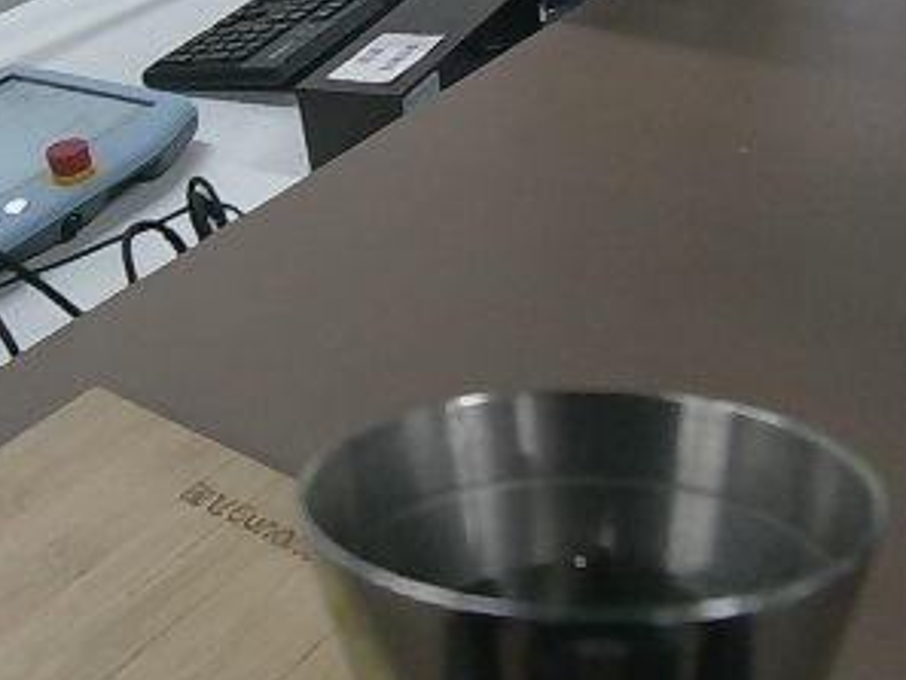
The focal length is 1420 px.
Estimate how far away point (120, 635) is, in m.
0.41
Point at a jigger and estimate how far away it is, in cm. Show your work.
Pixel: (593, 669)
Opposite edges: (352, 673), (831, 673)
Span in the image = 831 - 352 = 479 px
True span ≈ 3.6 cm
Distance from the camera = focal length · true span / span in the image = 1420 · 3.6 / 479 = 10.7 cm
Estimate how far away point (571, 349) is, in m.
0.55
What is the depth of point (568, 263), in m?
0.61
